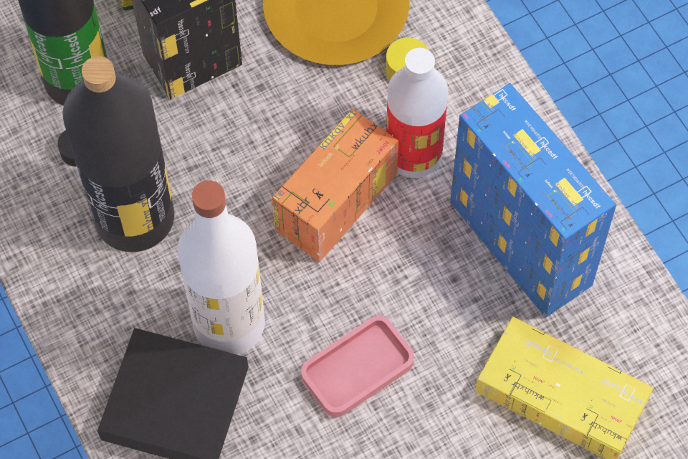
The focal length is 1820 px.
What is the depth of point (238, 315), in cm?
181.7
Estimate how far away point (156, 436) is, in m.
1.836
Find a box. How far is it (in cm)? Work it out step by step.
Location: (563, 389)
Edge pixels: (492, 353), (634, 425)
Span in pixels = √((634 − 492)² + (425 − 353)²) = 159 px
Actual span ≈ 16.1 cm
Depth = focal length × actual span / span in pixels = 1820 × 16.1 / 159 = 184.3 cm
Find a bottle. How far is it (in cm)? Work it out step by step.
Location: (119, 157)
Edge pixels: (76, 162), (160, 144)
Span in pixels = √((160 − 76)² + (162 − 144)²) = 86 px
Actual span ≈ 8.6 cm
Depth = focal length × actual span / span in pixels = 1820 × 8.6 / 86 = 182.0 cm
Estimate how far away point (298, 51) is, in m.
2.048
